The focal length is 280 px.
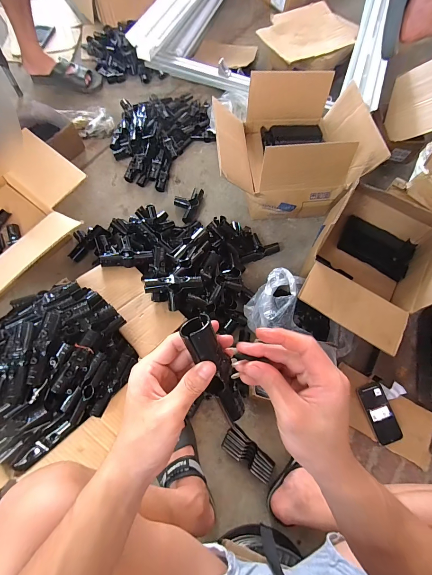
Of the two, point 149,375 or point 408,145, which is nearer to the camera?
point 149,375

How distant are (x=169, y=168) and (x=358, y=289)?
766mm

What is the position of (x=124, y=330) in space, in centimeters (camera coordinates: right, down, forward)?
(-21.1, 10.0, 64.9)

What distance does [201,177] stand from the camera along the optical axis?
1.034 metres

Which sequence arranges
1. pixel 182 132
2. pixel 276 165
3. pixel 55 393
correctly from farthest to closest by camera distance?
pixel 182 132 → pixel 276 165 → pixel 55 393

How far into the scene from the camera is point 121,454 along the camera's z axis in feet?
0.793

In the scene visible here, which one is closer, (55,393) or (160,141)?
(55,393)

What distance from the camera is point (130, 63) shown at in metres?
1.239

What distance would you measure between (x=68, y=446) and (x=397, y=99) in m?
1.555

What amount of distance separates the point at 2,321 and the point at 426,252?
112.3cm

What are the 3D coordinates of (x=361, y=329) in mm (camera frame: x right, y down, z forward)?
(350, 101, 668)

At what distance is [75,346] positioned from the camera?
1.768 feet

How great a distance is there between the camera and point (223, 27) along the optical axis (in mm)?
1502

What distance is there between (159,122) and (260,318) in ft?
2.676

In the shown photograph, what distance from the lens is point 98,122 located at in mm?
1086

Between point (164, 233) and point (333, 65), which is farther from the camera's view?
point (333, 65)

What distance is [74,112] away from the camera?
110.1cm

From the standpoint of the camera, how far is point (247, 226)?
0.937 m

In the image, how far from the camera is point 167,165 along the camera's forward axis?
102.9 centimetres

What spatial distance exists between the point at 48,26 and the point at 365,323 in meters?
1.833

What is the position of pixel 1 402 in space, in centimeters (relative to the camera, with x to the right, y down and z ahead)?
(-37.9, 20.4, 50.1)

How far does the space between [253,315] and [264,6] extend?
179.6 cm

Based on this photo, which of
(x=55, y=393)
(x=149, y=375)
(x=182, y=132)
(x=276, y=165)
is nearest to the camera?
(x=149, y=375)
